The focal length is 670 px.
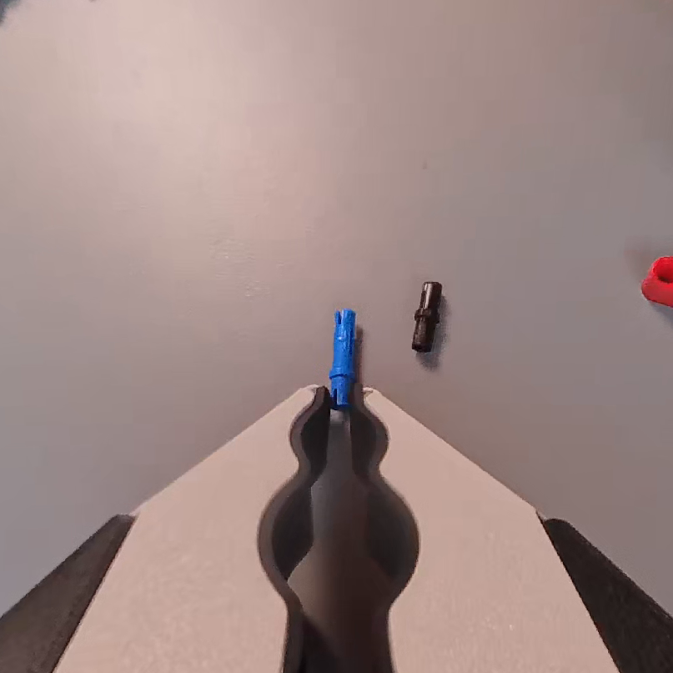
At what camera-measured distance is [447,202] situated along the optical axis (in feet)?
0.569

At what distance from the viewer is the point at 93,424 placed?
16.4 cm

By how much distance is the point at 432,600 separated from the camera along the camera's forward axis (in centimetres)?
7.8

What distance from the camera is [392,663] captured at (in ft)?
0.226

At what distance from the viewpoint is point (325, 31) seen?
19.9cm

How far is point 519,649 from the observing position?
71 mm

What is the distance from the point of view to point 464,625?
0.243 feet

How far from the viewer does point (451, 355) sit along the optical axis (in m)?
0.158

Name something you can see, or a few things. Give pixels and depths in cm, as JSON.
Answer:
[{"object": "short black pin", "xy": [424, 316], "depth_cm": 15.6}, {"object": "blue pin", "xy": [343, 346], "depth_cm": 15.5}]
